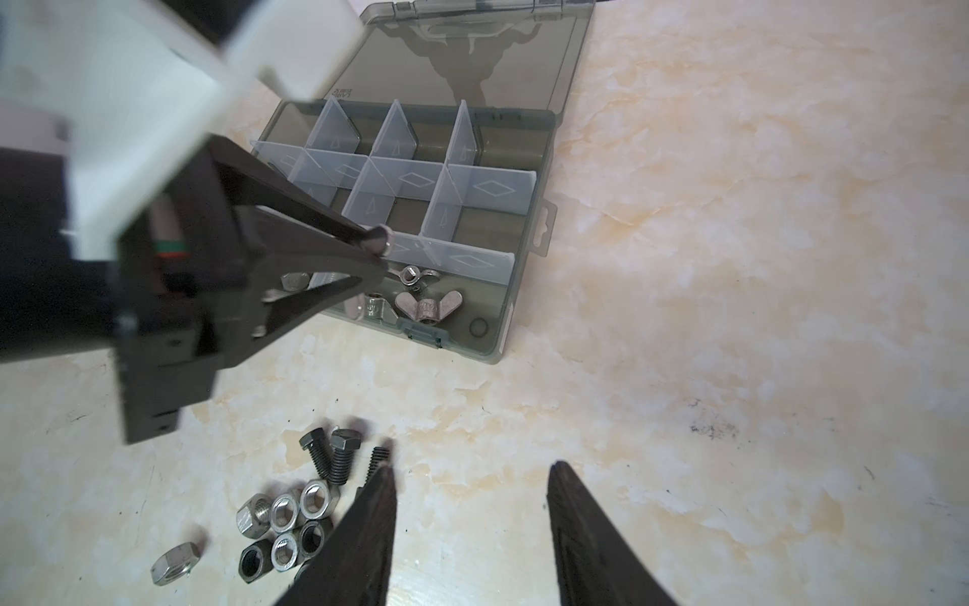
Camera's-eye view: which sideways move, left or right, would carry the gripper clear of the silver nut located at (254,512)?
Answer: right
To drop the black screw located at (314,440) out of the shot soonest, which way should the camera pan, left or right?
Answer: right
